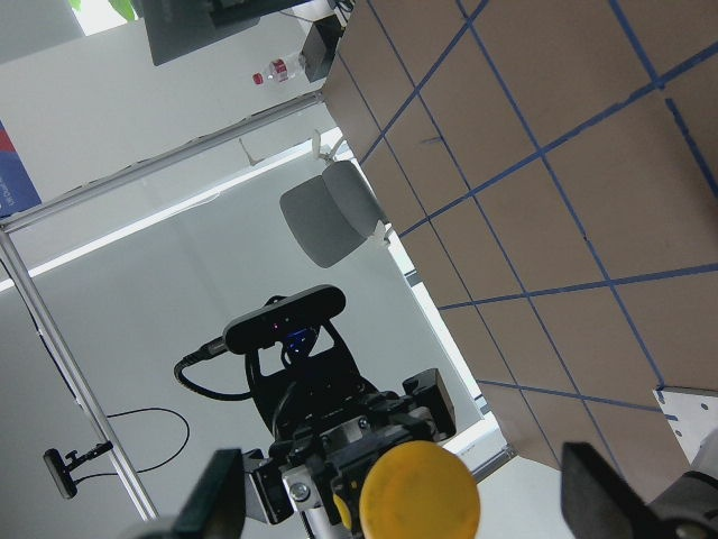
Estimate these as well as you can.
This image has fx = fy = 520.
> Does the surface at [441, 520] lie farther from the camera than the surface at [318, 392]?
Nope.
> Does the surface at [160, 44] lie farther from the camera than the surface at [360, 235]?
Nope.
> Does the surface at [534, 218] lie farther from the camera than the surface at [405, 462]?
Yep.
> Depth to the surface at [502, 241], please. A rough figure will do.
107 centimetres.
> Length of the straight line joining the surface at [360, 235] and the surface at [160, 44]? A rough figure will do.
132 centimetres.
